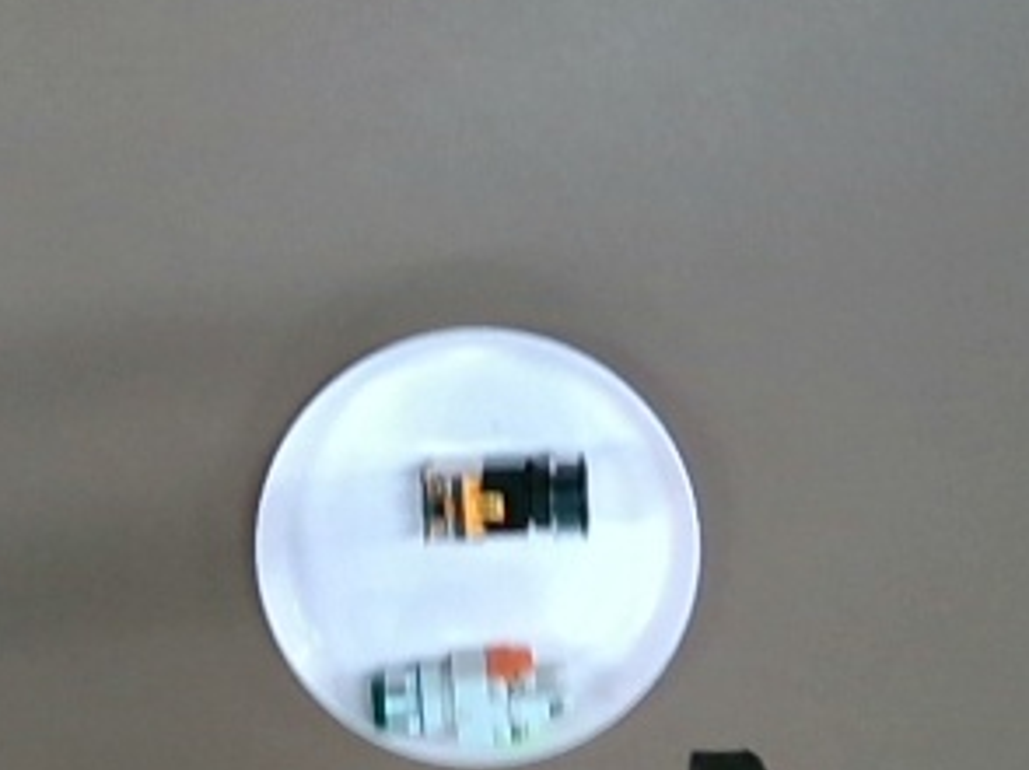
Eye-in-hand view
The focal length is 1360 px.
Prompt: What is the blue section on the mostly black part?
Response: The coloured section on the mostly black part is orange, not blue, and it looks like a band with a small tab.

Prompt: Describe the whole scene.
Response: A round white dish sits on a plain grey-brown surface with two small parts in it. One part is mostly black with an orange section, and the other is pale with a reddish-orange piece and a dark end. A bit of something black shows at the bottom edge of the photo.

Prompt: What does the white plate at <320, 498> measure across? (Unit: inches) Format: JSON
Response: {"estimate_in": 7}

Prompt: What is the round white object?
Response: It looks like a shallow plate or dish.

